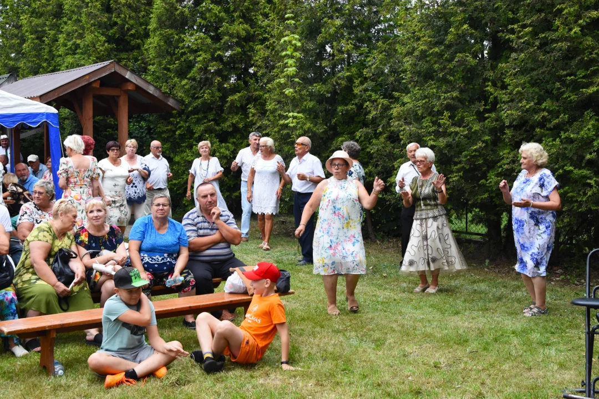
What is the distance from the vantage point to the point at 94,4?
1812 cm

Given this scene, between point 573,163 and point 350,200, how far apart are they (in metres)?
3.17

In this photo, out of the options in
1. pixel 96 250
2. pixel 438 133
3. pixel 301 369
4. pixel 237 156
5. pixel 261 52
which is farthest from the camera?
pixel 261 52

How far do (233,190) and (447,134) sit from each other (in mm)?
7105

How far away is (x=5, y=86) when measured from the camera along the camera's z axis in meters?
15.1

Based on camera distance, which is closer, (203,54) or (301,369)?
(301,369)

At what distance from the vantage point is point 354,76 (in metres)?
11.4

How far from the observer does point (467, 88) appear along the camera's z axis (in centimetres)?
897

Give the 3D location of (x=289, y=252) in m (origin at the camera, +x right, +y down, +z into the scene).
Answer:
(-0.16, 0.88, 9.85)

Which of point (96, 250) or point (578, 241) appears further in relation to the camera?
point (578, 241)

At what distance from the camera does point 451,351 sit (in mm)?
4984

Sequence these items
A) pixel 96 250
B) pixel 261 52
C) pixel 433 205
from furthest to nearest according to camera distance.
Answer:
pixel 261 52 > pixel 433 205 > pixel 96 250

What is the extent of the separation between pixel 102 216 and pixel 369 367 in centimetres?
284

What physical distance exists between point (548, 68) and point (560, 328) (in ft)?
12.0

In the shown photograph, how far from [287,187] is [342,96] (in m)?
2.05

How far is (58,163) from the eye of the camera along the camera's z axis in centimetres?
994

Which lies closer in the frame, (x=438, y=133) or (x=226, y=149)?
(x=438, y=133)

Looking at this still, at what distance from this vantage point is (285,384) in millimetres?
4223

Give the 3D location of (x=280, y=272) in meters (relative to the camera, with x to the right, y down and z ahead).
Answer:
(-0.17, 0.68, 5.60)

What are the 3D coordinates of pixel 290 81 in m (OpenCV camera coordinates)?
(-0.18, -2.27, 11.59)

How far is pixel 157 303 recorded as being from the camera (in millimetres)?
5164

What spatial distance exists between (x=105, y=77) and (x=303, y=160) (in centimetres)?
565

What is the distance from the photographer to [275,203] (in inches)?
397
